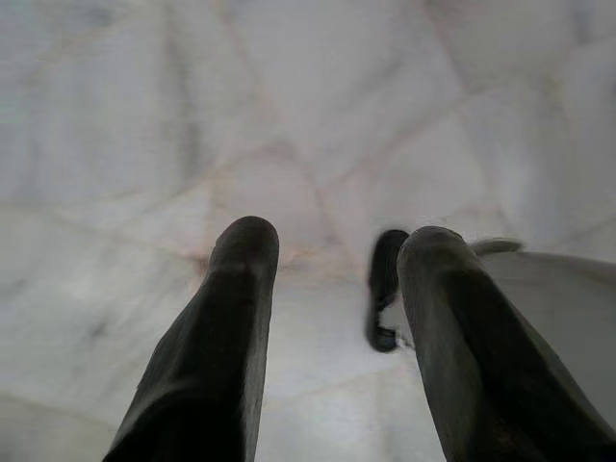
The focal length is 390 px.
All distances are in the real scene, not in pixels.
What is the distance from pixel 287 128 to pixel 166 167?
0.704 ft

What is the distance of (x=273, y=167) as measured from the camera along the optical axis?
0.652 meters

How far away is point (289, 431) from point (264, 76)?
60.0cm

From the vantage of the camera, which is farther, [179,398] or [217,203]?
[217,203]

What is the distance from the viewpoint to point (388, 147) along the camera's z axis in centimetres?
64.3

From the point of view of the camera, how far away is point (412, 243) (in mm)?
102

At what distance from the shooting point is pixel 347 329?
650 millimetres

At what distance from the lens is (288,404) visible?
25.94 inches

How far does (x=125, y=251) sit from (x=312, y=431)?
442mm

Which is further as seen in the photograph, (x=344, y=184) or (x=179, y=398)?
(x=344, y=184)

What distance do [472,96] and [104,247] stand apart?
669 mm

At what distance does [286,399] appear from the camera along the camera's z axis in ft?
2.161

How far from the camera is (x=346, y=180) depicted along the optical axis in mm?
646

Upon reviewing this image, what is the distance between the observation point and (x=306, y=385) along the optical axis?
65.6 centimetres

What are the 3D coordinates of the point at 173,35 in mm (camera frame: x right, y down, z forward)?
(-230, -333, 656)

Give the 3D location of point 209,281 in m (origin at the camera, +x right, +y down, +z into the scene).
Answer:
(-0.022, 0.011, 0.084)

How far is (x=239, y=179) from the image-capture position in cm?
65.5

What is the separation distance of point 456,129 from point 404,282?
1.984 ft

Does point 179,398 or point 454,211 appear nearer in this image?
point 179,398

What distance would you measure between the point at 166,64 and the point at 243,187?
0.247 meters

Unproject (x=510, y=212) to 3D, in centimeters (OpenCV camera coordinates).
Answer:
(33.0, -3.2, 64.0)
